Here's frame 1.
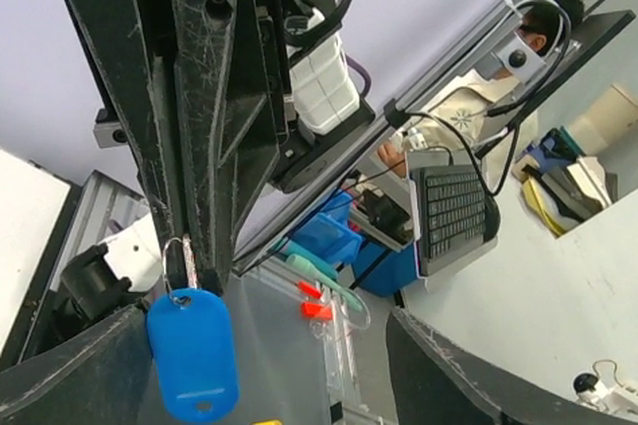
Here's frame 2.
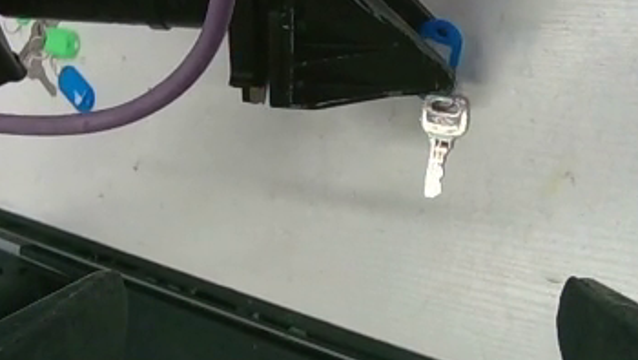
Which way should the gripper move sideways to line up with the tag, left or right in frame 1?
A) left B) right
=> A
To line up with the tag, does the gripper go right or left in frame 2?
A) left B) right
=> B
